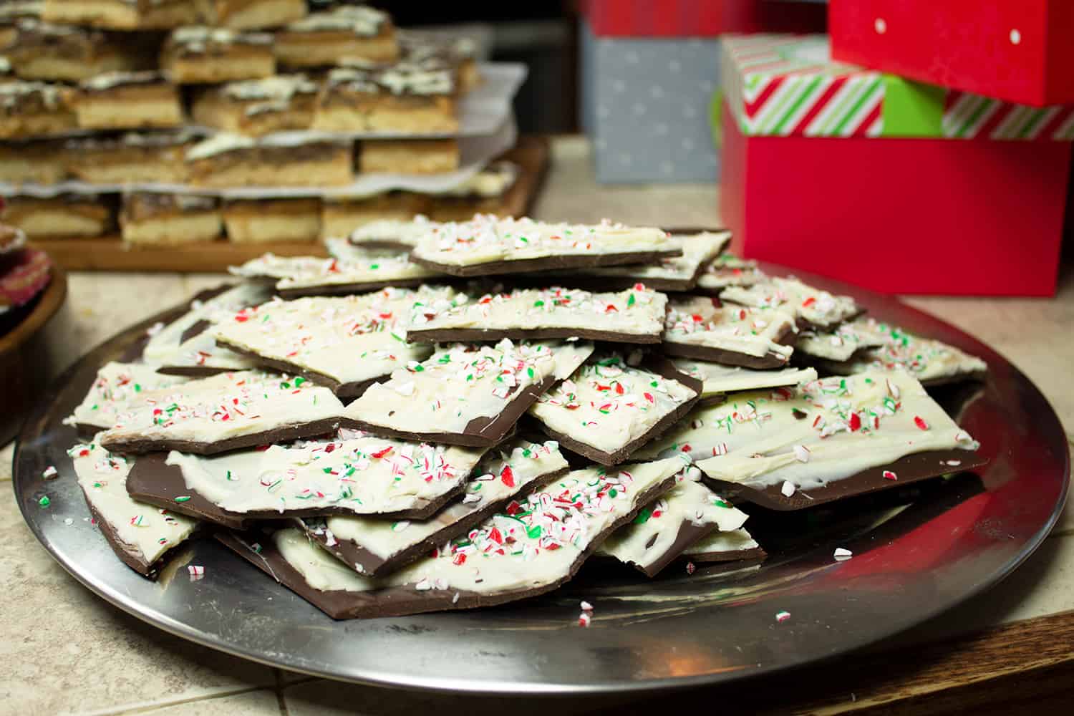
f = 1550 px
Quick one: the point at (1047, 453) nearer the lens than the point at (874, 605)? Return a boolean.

False

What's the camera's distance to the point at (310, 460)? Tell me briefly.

The depth of the point at (310, 460) is 48.1cm.

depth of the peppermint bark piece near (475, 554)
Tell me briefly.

The peppermint bark piece near (475, 554) sits 45.7cm from the camera.

